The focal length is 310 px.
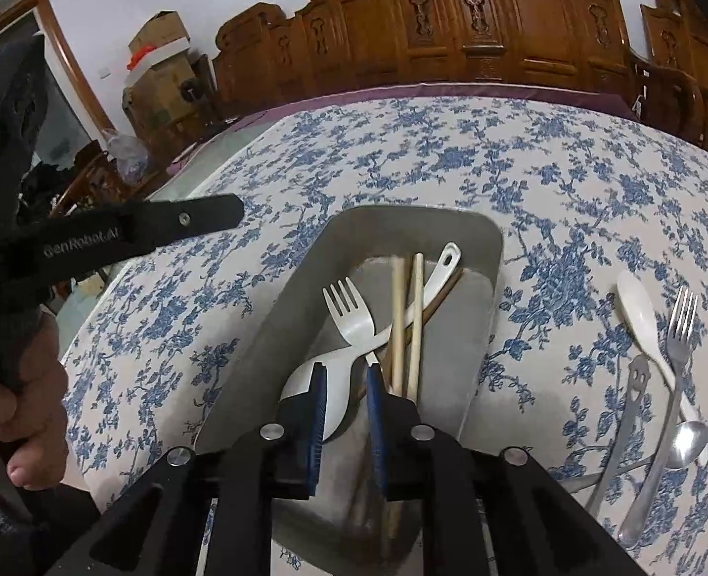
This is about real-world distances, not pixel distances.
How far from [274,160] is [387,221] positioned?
362mm

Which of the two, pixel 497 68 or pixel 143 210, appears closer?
pixel 143 210

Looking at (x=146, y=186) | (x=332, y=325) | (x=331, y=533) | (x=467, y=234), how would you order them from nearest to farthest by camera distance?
(x=331, y=533), (x=467, y=234), (x=332, y=325), (x=146, y=186)

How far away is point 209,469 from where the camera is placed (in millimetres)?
61

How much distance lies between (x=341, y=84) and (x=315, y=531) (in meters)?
1.479

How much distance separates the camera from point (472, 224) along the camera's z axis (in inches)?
7.29

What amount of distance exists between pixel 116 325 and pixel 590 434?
0.501 metres

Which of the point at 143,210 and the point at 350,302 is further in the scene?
the point at 350,302

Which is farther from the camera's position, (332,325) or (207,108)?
(207,108)

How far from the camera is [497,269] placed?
18.3 cm

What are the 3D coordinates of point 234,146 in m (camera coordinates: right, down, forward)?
(-0.296, -0.358, 0.664)

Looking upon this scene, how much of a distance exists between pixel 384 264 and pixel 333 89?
1.312m

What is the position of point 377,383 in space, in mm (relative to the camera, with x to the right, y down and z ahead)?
(9, 34, 106)

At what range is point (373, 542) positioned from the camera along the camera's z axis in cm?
12.2

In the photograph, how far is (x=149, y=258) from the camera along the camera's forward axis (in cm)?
41.2

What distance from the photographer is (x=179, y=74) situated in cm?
129.4

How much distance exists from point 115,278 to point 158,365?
29.9 cm

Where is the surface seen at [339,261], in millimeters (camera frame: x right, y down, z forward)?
(-11, -20, 235)

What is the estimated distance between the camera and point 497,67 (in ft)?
2.648

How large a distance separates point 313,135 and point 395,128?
6.53 inches

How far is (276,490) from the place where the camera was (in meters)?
0.060

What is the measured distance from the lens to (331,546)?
0.123 metres

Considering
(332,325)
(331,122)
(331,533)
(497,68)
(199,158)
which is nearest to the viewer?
(331,533)
